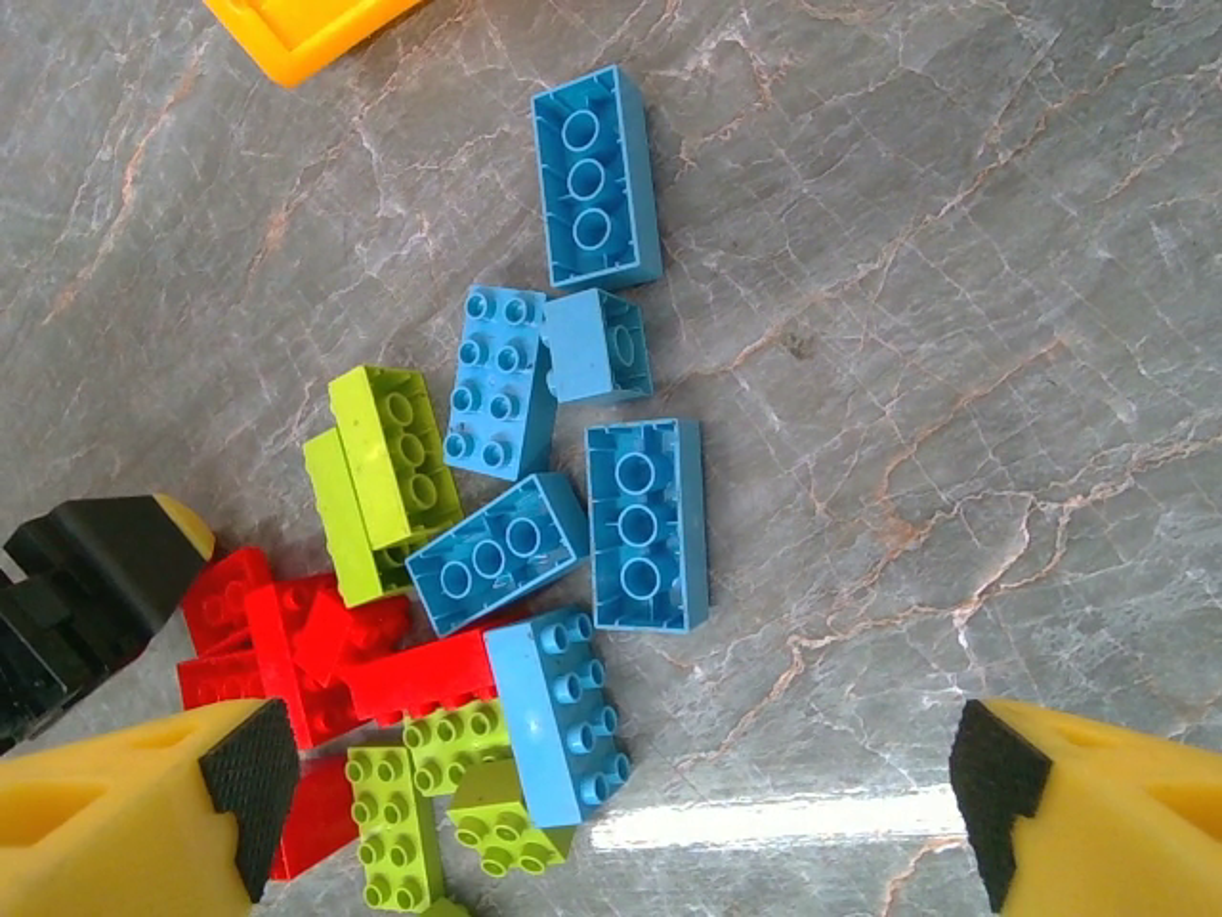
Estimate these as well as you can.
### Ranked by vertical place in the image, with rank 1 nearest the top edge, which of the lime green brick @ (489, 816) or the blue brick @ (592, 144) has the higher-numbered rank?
The lime green brick

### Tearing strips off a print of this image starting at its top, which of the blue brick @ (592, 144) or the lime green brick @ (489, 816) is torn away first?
The blue brick

